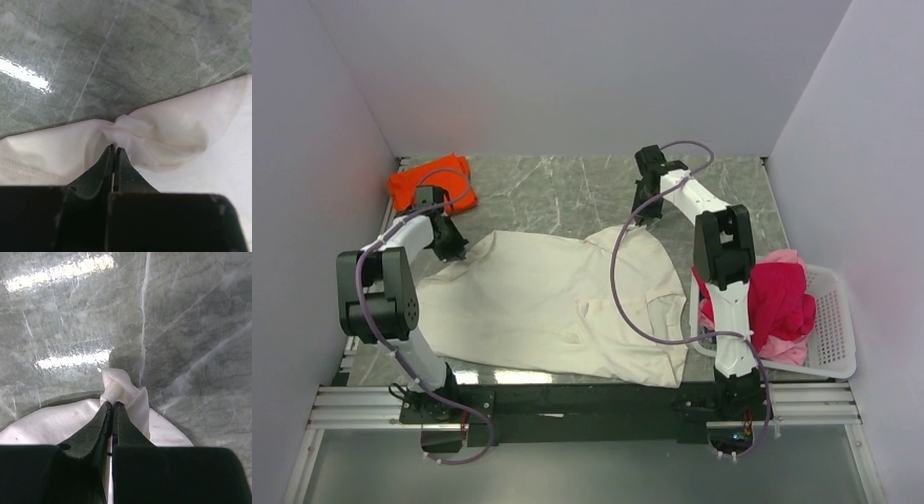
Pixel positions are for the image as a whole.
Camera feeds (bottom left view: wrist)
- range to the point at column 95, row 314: 0.130 m
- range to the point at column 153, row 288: 0.118 m
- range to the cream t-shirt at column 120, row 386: 0.146 m
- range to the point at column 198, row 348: 0.132 m
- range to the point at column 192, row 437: 0.168 m
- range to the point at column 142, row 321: 0.128 m
